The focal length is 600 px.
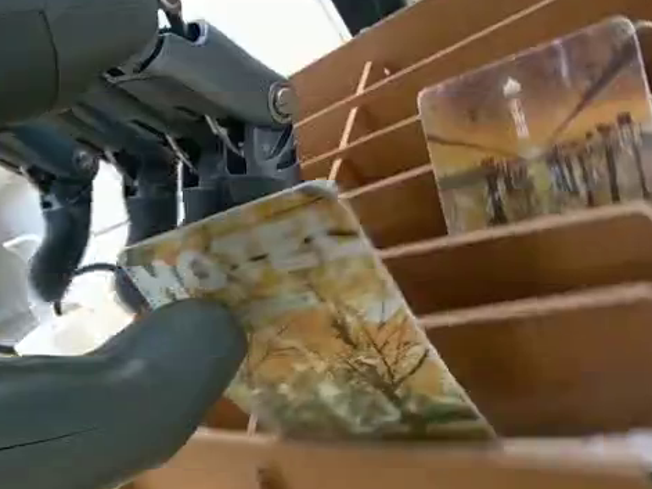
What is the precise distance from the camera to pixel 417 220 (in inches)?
7.85

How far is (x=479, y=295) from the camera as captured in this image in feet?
0.536

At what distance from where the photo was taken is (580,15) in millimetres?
193

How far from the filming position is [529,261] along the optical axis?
0.502 ft

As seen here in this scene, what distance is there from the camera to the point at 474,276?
161 millimetres

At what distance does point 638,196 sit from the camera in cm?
15.3

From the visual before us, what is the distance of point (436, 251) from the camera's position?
0.162 meters

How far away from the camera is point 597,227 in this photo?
142 millimetres
